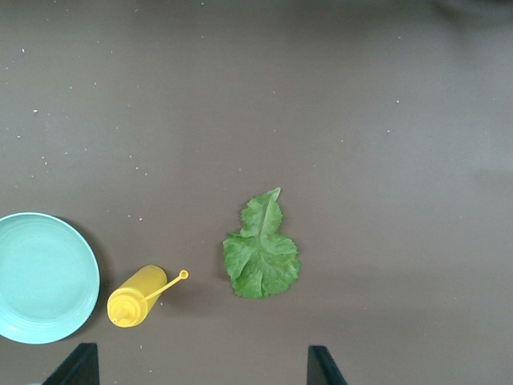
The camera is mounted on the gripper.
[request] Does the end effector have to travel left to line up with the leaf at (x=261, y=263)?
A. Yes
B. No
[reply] B
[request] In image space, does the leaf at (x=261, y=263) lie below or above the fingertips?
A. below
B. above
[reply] B
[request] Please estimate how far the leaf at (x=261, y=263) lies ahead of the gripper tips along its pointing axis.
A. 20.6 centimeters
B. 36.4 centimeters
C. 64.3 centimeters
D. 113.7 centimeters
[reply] B
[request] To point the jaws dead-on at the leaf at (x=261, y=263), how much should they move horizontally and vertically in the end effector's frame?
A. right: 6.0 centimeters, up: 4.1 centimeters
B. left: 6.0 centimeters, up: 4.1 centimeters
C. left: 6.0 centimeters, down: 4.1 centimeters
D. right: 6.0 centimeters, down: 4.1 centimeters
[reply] D
